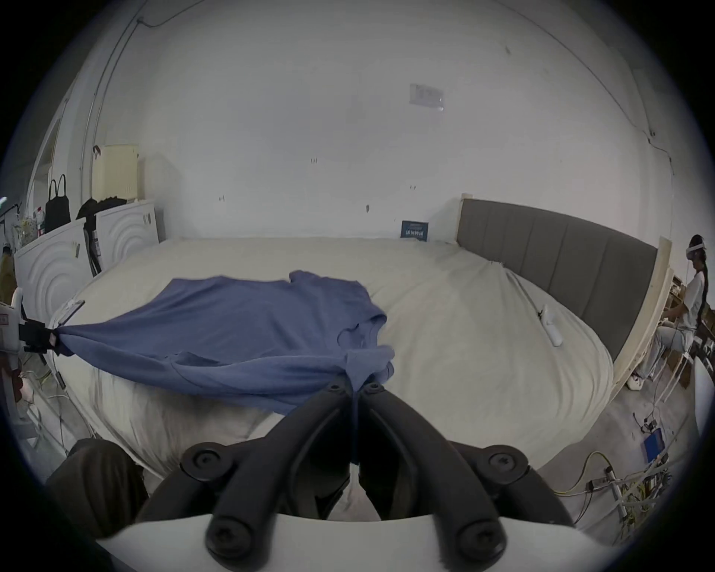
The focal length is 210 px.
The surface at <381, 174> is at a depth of 1149 millimeters.
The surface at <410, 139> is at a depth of 1057 millimeters.
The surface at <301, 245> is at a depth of 974 millimeters.
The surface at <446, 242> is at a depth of 1199 millimeters.
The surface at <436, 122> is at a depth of 1002 millimeters.
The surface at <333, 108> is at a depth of 962 millimeters.
